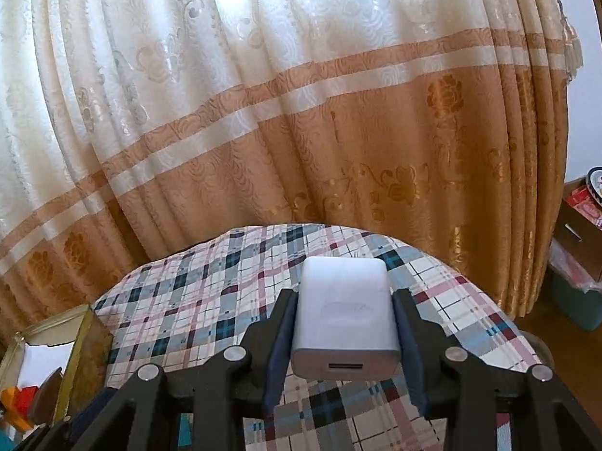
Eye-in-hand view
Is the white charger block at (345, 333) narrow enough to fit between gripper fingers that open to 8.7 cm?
yes

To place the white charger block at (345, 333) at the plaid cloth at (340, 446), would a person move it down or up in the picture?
down

